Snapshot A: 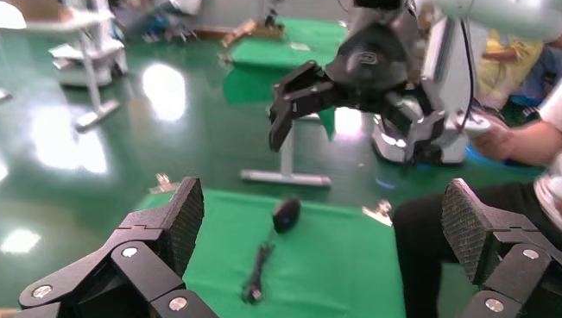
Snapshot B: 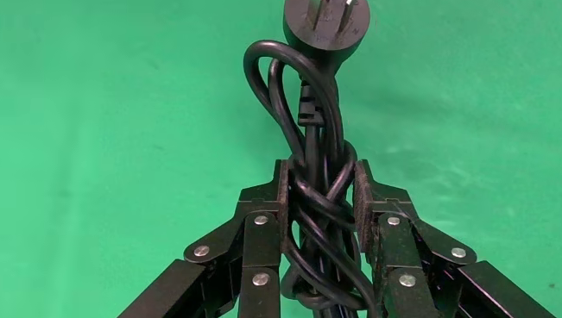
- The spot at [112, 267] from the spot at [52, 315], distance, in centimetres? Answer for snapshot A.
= 2.5
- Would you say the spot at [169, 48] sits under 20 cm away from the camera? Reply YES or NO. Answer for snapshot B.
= NO.
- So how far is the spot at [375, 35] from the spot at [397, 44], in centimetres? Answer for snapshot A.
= 2.4
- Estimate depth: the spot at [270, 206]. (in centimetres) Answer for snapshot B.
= 13.1
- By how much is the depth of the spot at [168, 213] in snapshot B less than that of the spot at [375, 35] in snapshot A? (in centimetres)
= 10.2
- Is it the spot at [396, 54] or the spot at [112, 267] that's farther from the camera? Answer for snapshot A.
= spot at [396, 54]
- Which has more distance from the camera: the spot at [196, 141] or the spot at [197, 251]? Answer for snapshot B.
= spot at [196, 141]
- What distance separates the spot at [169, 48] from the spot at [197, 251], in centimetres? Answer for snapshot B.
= 18.0
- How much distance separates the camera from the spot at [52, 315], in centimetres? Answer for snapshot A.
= 8.4
